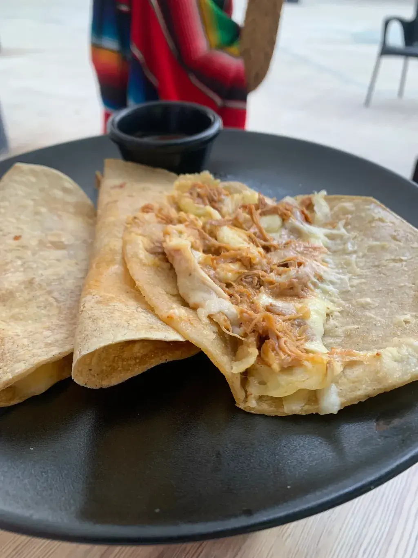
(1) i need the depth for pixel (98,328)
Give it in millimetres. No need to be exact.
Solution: roughly 286 mm
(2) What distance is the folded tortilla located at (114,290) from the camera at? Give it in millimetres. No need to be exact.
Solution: roughly 313 mm
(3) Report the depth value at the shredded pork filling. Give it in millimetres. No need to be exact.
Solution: roughly 331 mm
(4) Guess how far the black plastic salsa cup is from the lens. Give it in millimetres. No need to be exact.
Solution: roughly 457 mm
